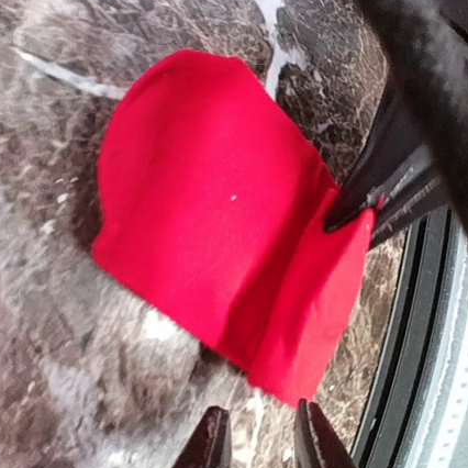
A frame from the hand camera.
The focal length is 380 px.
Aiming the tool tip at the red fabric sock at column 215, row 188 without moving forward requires 14 millimeters to the left and 47 millimeters up.
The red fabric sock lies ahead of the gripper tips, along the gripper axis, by 46 millimeters.
